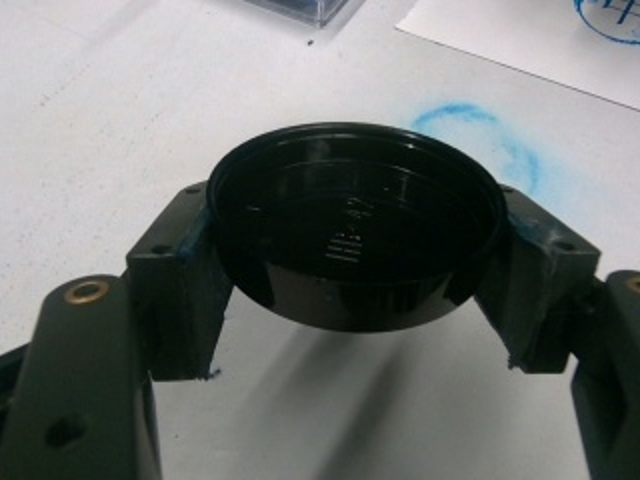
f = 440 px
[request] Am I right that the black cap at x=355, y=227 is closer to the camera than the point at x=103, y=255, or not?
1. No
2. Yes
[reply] 2
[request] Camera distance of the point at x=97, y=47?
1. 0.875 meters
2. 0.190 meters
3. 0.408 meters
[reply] 2
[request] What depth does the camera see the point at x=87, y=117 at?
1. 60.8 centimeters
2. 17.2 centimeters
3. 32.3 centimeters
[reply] 2
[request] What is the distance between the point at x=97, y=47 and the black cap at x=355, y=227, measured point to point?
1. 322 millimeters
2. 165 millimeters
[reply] 2
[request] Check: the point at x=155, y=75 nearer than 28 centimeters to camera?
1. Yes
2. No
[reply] 1
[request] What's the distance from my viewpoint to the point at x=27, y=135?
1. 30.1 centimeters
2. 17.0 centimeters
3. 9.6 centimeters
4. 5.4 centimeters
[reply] 2
